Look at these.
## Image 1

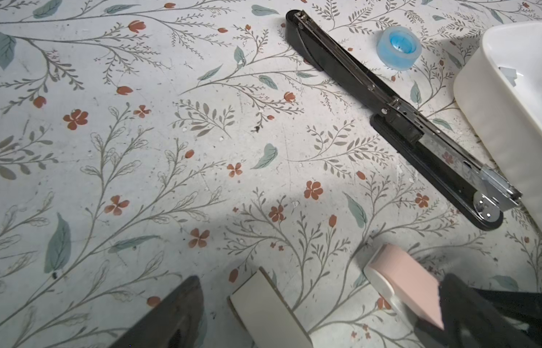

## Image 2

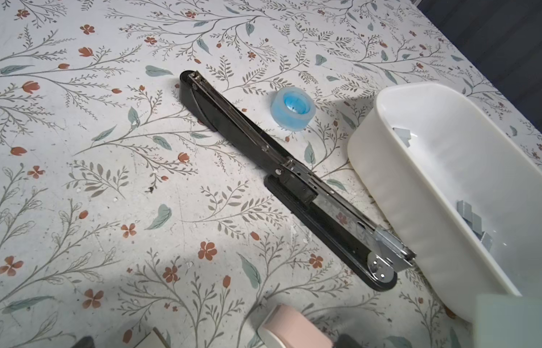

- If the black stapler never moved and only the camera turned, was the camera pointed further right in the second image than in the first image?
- Yes
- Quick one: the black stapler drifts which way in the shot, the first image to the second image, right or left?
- Left
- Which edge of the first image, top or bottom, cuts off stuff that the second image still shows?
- Top
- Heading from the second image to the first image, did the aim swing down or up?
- Down
